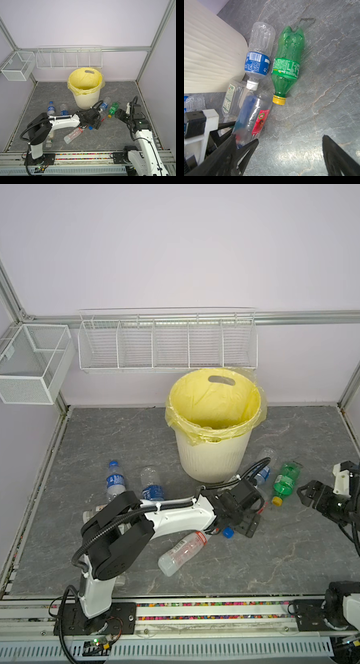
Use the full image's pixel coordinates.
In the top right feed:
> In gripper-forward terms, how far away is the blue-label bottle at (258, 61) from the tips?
182 millimetres forward.
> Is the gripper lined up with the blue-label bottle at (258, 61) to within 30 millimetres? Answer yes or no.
No.
